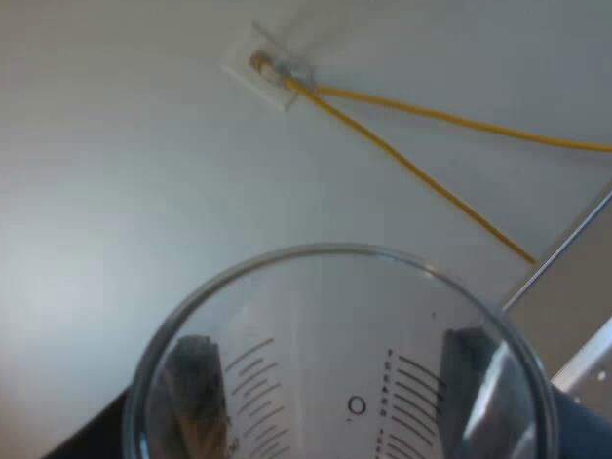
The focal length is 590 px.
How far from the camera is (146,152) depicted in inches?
36.77

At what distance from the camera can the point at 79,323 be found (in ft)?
3.318

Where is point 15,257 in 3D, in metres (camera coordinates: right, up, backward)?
(-0.466, -0.046, -0.961)

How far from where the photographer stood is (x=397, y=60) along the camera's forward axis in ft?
3.057

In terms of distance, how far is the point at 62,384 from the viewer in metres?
1.044

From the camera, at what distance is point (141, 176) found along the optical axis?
94.5 centimetres

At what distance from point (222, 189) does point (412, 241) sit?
34.3 centimetres

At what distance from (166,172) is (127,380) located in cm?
38.8

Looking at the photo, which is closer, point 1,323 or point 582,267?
point 582,267

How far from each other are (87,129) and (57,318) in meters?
0.326

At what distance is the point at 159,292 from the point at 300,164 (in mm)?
327

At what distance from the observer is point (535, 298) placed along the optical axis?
0.332 m

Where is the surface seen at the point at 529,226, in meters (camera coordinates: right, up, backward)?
(0.400, 0.005, -1.059)

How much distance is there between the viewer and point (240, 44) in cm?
90.0

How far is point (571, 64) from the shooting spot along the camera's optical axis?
0.969 metres

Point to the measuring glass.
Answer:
(350, 331)

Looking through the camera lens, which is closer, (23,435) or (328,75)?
(328,75)

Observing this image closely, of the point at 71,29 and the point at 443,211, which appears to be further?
the point at 443,211
